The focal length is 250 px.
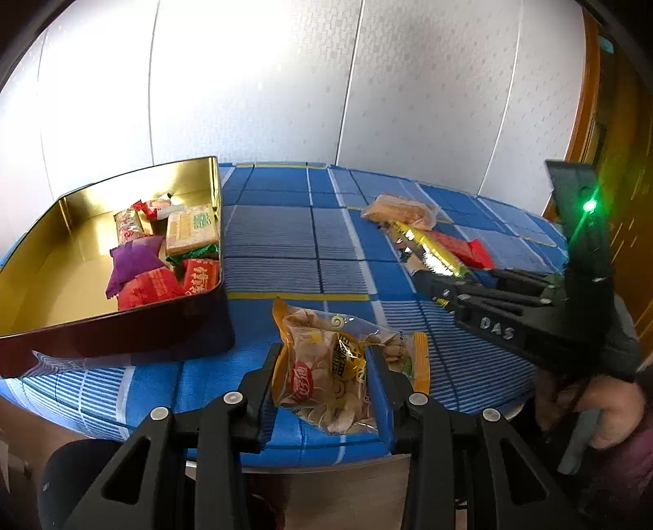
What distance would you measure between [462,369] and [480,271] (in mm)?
80

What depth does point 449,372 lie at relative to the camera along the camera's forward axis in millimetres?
150

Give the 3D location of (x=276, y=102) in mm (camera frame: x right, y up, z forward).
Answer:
(-87, 334, 366)

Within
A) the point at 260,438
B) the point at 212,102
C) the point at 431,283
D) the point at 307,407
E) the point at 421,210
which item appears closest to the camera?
the point at 260,438

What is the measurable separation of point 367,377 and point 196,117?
1.665 feet

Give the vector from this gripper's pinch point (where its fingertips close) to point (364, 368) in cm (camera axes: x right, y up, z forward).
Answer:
(1.9, -0.4, -1.9)

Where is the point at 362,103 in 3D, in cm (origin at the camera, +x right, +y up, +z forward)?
(7.3, 34.7, 38.5)

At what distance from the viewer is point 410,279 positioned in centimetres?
21.9

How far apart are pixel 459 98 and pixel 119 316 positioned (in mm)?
640

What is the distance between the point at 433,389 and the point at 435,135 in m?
0.521

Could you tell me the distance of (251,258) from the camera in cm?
21.3

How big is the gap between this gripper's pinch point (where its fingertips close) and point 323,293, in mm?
69

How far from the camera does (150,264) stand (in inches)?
5.93

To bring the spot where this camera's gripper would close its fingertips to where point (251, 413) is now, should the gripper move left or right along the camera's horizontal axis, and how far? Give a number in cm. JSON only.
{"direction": "left", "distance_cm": 2.3}

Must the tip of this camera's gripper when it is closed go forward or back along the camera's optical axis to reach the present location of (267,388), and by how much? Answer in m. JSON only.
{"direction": "back", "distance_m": 0.049}

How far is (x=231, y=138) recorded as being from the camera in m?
0.399

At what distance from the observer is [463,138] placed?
17.28 inches

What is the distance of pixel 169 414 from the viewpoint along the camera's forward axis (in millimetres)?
62

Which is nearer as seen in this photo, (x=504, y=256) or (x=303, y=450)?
(x=303, y=450)

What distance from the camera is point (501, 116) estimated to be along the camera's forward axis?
1.284 feet

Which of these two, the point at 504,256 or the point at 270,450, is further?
the point at 504,256

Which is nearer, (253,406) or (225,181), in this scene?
(253,406)

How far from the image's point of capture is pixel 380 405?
7.9cm

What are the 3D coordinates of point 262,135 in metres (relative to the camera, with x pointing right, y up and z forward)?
(-0.118, 0.285, 0.407)

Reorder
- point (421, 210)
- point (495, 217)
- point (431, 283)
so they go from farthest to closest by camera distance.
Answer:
point (495, 217), point (421, 210), point (431, 283)

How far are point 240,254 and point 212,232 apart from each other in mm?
33

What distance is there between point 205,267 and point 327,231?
0.139 m
